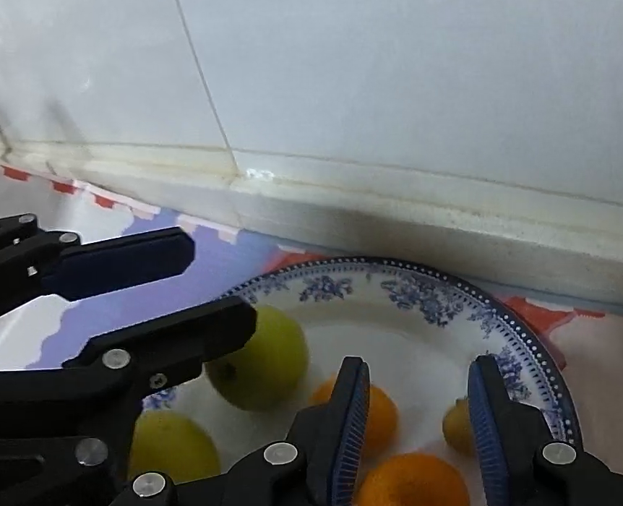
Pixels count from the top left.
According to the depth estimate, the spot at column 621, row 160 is 0.15 meters from the camera.
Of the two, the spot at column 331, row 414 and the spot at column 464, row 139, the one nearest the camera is the spot at column 331, row 414.
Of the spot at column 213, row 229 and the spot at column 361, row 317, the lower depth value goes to the spot at column 361, row 317.
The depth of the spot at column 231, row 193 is 0.28 meters.
